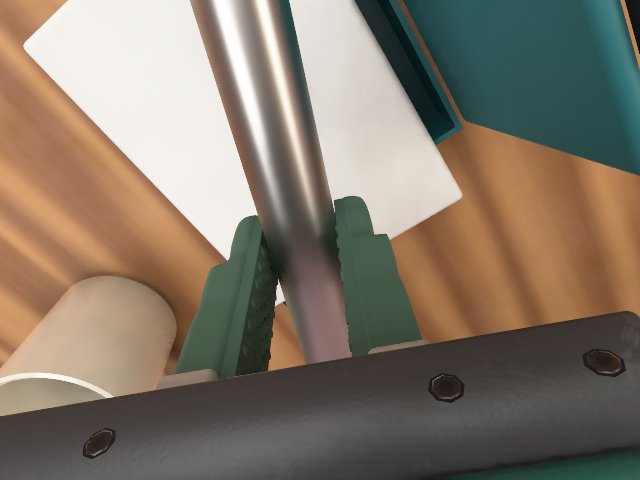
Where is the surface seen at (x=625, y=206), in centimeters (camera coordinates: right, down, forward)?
(21.0, -2.3, 29.0)

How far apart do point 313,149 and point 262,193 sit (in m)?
0.019

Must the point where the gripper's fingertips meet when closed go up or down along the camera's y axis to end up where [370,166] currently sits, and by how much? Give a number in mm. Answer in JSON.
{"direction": "up", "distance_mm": 34}

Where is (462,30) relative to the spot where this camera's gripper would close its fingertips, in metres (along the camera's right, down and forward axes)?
(0.058, -0.074, 0.004)

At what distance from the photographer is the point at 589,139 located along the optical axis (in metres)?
0.130

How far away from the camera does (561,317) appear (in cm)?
33.9

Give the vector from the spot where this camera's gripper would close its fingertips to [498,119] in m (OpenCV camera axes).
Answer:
(0.080, -0.047, 0.025)

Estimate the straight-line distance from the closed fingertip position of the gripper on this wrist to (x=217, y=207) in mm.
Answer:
88

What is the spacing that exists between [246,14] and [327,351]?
10.8cm

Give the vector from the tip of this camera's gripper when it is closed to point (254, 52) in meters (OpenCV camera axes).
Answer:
(-0.010, -0.041, -0.052)

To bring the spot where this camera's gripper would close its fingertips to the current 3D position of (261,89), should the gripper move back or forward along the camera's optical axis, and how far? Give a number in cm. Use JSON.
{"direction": "back", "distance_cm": 4.8}

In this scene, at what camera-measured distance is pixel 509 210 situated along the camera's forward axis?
11.38 inches

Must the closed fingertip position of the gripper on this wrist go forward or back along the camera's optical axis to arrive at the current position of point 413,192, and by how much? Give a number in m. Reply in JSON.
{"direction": "forward", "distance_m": 0.071}

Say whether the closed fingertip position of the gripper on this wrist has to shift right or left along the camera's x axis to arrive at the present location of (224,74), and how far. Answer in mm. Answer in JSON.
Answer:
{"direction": "left", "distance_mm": 19}

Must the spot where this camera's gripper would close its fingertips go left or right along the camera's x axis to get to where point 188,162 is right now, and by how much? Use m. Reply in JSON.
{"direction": "left", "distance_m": 0.061}

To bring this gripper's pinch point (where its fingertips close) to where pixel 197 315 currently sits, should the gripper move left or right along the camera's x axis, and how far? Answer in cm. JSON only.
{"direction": "left", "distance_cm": 2.5}

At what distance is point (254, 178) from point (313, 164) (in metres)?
0.017

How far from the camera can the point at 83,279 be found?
30.6 centimetres

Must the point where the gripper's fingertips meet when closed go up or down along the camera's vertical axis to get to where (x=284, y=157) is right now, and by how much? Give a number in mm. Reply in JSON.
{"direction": "up", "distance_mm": 19}

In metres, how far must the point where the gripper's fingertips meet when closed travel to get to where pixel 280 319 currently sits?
0.192
